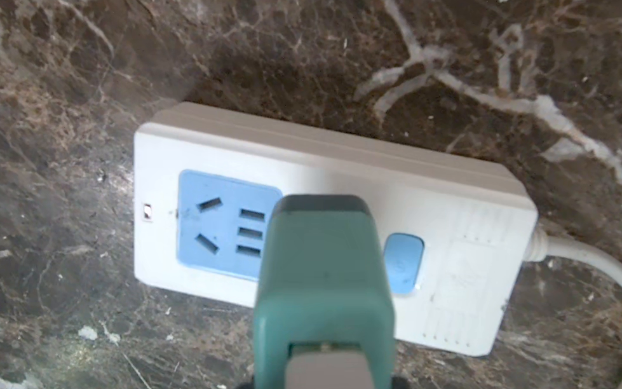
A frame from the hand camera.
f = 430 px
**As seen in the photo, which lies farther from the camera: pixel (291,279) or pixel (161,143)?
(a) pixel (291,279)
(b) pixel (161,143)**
b

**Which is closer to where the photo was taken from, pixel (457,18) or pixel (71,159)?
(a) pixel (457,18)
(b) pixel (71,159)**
a

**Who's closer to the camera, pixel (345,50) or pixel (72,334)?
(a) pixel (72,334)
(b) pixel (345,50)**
b

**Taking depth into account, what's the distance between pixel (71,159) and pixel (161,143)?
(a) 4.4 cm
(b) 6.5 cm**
b

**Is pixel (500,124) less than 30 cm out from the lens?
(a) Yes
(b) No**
a

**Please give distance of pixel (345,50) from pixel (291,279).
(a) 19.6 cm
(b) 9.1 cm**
b

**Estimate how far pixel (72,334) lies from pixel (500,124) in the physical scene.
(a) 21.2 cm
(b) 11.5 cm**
a

